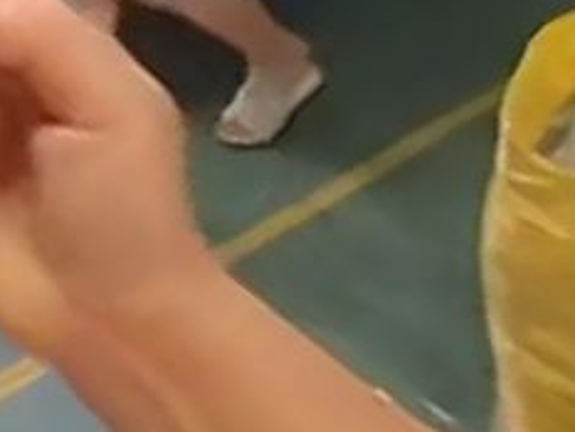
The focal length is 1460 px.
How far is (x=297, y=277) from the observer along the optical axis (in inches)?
86.13

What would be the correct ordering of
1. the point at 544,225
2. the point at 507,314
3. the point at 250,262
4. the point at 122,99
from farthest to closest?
the point at 250,262 > the point at 507,314 > the point at 544,225 > the point at 122,99

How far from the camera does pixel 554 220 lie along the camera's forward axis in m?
1.031

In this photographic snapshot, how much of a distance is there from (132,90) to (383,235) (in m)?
1.867

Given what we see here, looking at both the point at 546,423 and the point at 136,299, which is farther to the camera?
the point at 546,423

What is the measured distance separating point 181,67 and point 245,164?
19.1 centimetres

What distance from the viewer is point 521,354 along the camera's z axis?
3.785 ft

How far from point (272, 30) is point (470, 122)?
39.1 cm

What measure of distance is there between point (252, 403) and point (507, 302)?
0.766m

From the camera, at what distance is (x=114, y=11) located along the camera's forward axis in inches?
87.62

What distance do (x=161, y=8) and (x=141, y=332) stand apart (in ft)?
6.303

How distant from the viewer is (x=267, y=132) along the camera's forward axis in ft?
8.153

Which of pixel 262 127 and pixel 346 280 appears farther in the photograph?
pixel 262 127

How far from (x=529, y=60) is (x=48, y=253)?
3.144 feet

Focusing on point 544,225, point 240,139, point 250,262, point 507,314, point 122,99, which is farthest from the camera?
point 240,139

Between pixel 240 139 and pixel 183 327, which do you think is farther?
pixel 240 139

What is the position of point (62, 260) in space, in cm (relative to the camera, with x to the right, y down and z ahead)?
(-5.6, 1.1, 37.1)

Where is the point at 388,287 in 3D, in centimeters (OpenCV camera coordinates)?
(15.4, 10.9, 221.9)

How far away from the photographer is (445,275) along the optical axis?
2241 mm

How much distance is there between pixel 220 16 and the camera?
7.478 ft

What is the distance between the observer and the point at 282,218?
216.4 centimetres

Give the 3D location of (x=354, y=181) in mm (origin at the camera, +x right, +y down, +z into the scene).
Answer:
(102, -53, 2225)

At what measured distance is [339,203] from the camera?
86.80 inches
